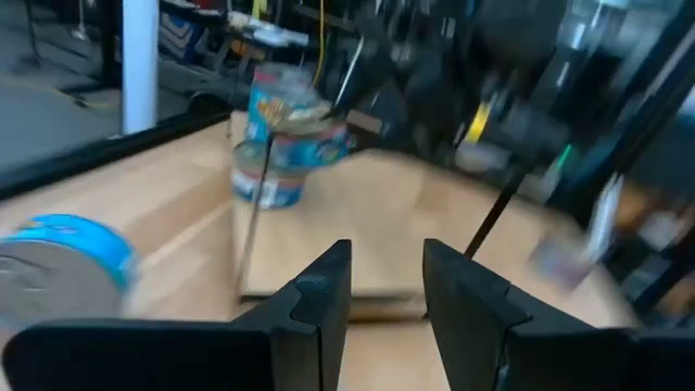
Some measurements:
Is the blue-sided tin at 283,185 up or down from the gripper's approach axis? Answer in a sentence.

In the gripper's own frame, pointing straight at the blue-sided tin at 283,185 requires the gripper to move down.

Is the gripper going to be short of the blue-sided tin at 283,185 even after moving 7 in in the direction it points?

Yep

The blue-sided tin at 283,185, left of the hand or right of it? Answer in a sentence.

Relative to the gripper, the blue-sided tin at 283,185 is on the left.

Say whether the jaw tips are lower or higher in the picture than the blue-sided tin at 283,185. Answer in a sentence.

The jaw tips are lower in the picture.

